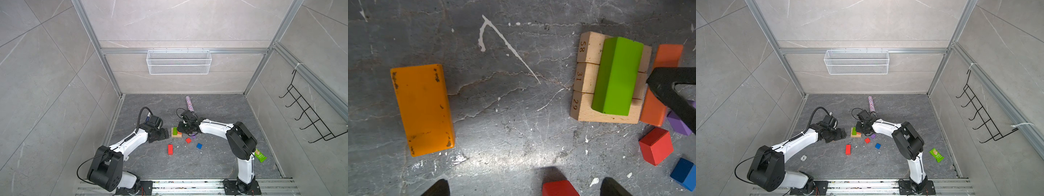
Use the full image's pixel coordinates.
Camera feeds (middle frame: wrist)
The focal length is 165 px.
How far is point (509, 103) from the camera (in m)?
0.144
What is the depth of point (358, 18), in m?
0.106
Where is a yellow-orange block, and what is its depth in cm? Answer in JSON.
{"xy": [423, 109], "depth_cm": 11.3}
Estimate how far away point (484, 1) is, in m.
0.126
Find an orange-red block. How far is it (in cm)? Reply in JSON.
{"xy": [667, 54], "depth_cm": 12.7}
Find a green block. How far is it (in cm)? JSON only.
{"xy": [618, 76], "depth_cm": 13.8}
